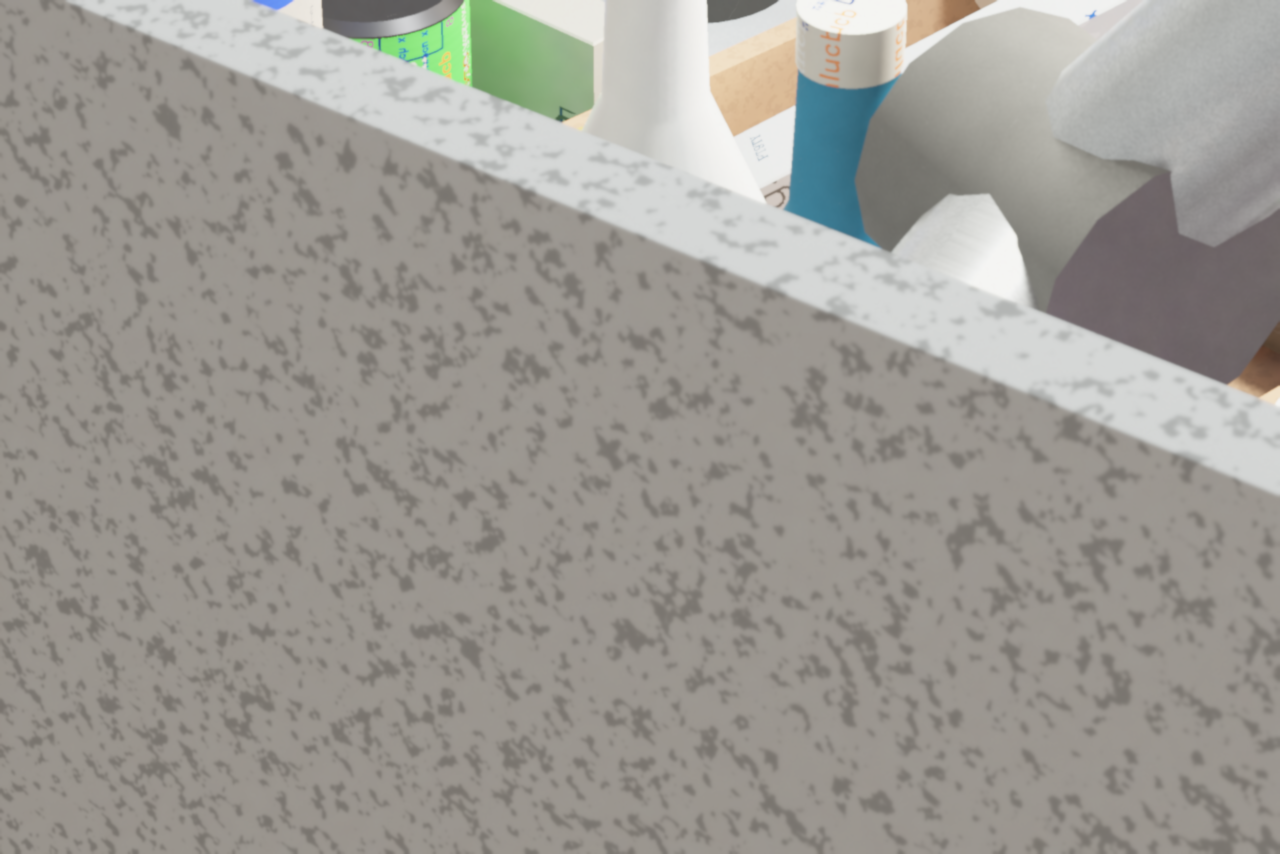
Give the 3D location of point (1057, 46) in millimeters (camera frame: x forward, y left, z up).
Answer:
(1014, -109, 99)

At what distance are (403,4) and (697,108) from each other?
12.97 inches

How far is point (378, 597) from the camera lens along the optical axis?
0.728 m

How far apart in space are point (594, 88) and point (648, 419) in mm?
832

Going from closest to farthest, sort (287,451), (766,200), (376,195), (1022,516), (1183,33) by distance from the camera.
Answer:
1. (1022,516)
2. (376,195)
3. (287,451)
4. (1183,33)
5. (766,200)

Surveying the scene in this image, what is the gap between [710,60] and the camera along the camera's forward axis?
147.8 centimetres

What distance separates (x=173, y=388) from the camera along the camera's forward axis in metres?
0.737

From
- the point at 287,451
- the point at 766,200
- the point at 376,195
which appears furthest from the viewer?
the point at 766,200

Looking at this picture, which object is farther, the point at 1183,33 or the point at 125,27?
the point at 1183,33

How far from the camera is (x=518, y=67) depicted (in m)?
1.505

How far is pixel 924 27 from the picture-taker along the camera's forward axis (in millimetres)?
1543

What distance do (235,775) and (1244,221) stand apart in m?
0.326

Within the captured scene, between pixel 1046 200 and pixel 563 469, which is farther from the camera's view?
pixel 1046 200

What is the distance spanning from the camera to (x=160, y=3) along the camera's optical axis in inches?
27.55

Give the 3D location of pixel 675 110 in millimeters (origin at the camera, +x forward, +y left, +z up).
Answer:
(1132, -10, 92)

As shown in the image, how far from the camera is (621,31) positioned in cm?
112.1

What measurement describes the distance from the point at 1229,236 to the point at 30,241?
359mm

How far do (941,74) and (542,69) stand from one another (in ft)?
1.631

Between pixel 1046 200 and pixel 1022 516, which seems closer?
pixel 1022 516

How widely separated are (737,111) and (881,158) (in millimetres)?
469

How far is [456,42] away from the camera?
57.29 inches

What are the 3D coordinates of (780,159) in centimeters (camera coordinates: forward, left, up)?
(131.8, -4.8, 9.1)

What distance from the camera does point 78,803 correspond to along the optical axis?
2.720 ft
